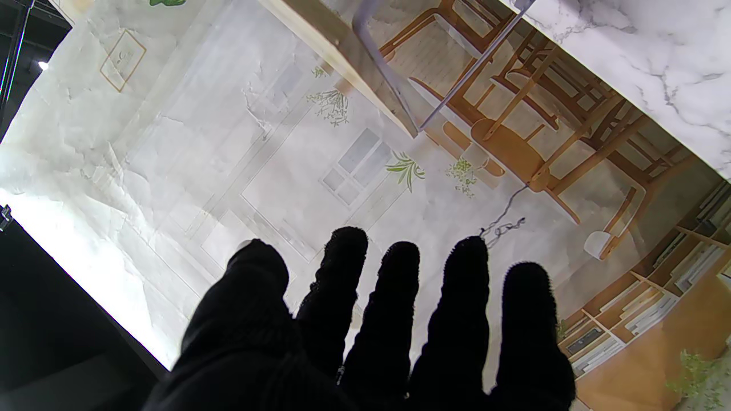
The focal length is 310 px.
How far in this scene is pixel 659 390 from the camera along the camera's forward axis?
1.916 feet

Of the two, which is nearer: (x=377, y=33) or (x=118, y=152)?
(x=377, y=33)

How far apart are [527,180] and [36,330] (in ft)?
12.11

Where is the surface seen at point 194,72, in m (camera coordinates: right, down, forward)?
(-0.381, -0.339, 0.719)

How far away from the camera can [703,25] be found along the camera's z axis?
8.19 inches

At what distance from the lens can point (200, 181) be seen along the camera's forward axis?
0.72 m

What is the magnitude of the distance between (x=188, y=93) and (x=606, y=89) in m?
0.86

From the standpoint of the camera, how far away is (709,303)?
0.56m

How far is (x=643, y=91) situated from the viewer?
0.31 meters

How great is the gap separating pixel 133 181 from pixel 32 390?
268.1cm

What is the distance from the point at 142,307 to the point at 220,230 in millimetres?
333

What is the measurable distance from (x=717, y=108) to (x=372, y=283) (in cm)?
53.2

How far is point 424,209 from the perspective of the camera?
0.62 meters

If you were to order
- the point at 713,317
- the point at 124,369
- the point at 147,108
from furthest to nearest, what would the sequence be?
the point at 124,369, the point at 147,108, the point at 713,317

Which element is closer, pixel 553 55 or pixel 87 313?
pixel 553 55

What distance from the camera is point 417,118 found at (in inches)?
24.33

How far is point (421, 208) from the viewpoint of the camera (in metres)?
0.62

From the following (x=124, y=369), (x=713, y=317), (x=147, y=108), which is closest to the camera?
(x=713, y=317)

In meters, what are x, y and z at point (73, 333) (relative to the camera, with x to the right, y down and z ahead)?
(-2.338, 0.944, 2.522)

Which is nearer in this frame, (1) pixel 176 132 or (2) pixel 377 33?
(2) pixel 377 33

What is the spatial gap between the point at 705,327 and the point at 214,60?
1.13m

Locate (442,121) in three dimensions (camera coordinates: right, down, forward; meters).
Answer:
(0.164, -0.190, 0.610)

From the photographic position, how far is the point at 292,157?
0.67 metres
